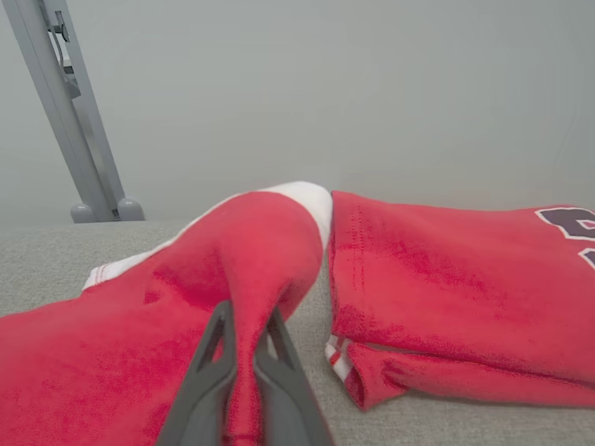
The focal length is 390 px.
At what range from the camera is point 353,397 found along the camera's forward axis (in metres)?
0.17

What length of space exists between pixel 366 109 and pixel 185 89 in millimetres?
241

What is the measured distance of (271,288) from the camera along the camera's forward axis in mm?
93

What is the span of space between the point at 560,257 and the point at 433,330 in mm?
102

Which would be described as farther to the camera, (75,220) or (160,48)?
(75,220)

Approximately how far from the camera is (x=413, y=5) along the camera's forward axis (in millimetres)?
490

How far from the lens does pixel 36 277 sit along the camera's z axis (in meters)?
0.25

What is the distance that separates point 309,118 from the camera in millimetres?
554

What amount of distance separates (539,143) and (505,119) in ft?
0.21

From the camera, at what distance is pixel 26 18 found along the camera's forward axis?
0.46 meters

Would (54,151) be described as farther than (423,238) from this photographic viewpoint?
Yes

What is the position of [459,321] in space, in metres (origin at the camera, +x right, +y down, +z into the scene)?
(0.076, 0.047, 0.190)

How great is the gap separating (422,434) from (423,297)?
67 mm

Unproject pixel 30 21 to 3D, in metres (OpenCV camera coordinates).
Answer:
(-0.332, -0.255, 0.467)

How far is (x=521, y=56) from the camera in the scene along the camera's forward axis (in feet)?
1.71

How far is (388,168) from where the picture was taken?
1.953 ft

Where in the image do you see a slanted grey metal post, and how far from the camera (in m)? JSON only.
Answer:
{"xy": [59, 91], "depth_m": 0.514}
